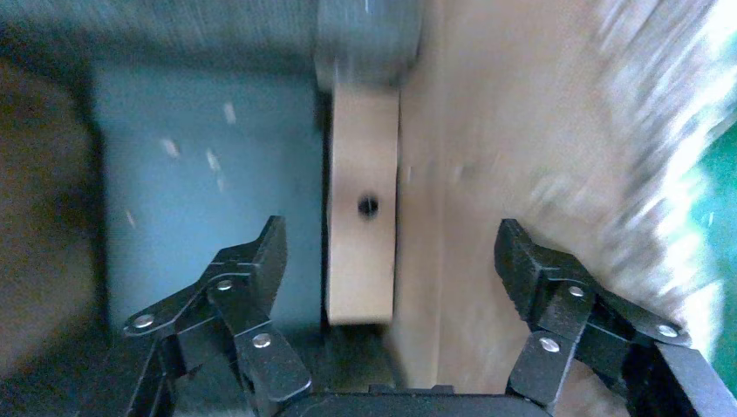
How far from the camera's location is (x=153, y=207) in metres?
0.311

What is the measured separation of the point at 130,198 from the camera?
30.8 cm

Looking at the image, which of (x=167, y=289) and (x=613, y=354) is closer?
(x=613, y=354)

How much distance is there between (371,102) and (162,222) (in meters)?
0.196

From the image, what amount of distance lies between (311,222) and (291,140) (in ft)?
0.232

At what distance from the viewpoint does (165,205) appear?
311 mm

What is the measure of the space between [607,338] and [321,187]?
254 millimetres

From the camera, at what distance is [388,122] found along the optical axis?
0.278 meters

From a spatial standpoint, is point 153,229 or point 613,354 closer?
point 613,354

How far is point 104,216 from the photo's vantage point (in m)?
0.306

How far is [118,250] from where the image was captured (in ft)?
1.015

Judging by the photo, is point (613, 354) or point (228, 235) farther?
point (228, 235)

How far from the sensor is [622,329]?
0.317 feet

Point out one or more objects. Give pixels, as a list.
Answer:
- cardboard box [365,208]

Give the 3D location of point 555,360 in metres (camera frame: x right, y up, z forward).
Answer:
(0.040, -0.033, 0.081)

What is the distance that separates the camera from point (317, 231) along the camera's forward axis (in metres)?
0.328

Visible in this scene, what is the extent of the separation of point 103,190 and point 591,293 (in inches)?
13.47

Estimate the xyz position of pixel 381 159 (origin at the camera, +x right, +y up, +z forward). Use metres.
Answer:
(0.009, 0.036, 0.279)
